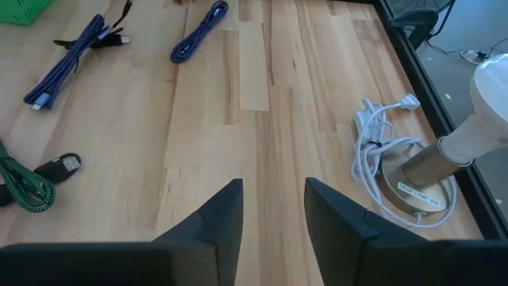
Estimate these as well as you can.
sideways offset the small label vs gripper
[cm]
Estimate: 17.6 centimetres to the right.

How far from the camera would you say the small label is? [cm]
Estimated at 31.2 centimetres.

